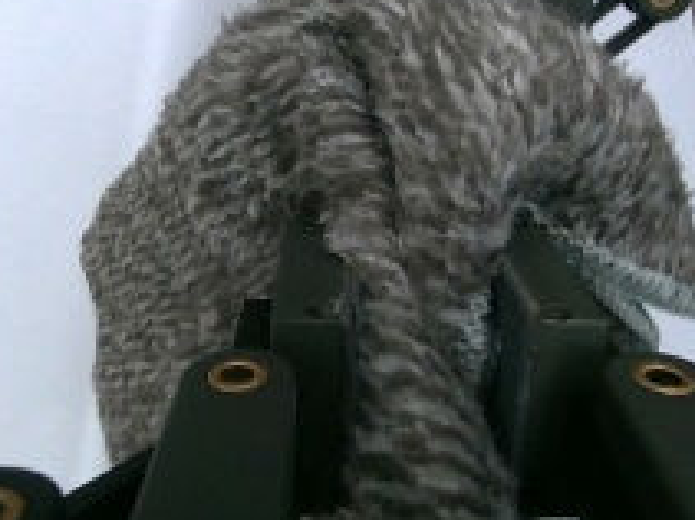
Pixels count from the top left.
### Relative to the cloth @ (387,228), how far back does the surface at (21,459) sit? A rough figure will do. Write numbers in words.
Seventeen centimetres.

### I'm checking: the surface at (367,399) further than 20 centimetres from the camera? Answer yes or no.
No.

### Need the camera-distance difference: the surface at (24,136) minus the surface at (354,340). A rough figure will do. Write numbers in words.
Twenty centimetres.

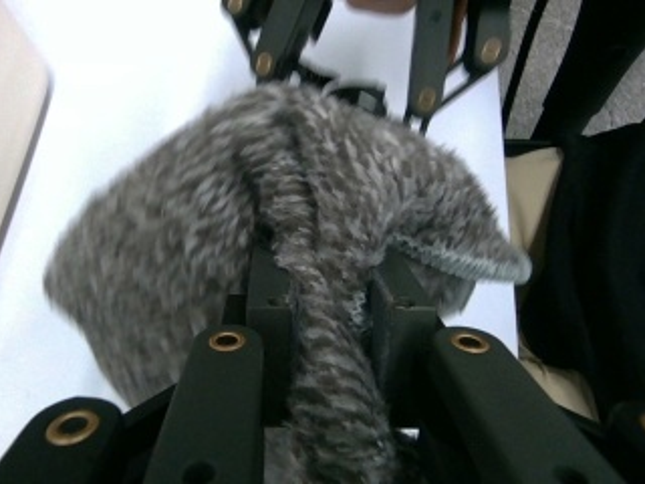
### Relative to the surface at (275,424), how far back does the ribbed hem @ (458,263) sit? A rough figure will do. Write numbers in words.
Two centimetres.

### I'm checking: the surface at (293,140) further than 20 centimetres from the camera? Answer yes or no.
No.

### Need the camera-distance difference: the surface at (621,117) minus the surface at (119,39). A rough figure will do. Write numbers in words.
Eighty centimetres.

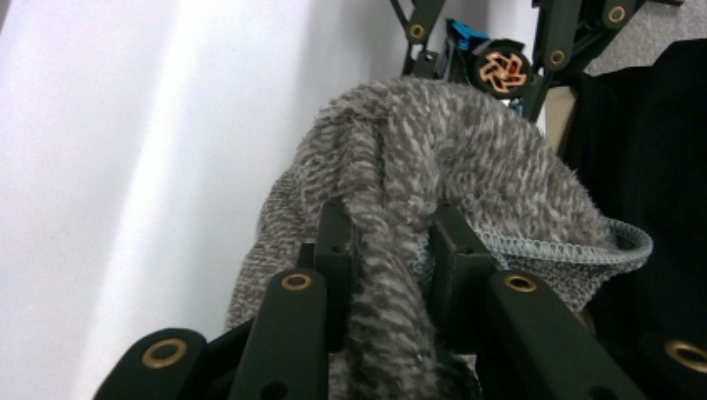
### Relative to the cloth @ (434,150), how far back does the surface at (627,222) sit? A rough figure will do. Write numbers in words.
Seventeen centimetres.

### I'm checking: the surface at (214,90) further than 10 centimetres from the camera? Answer yes or no.
Yes.

### Need the camera-distance difference: the surface at (300,19) minus the surface at (104,274). A rough figure will do. Write numbers in words.
Four centimetres.

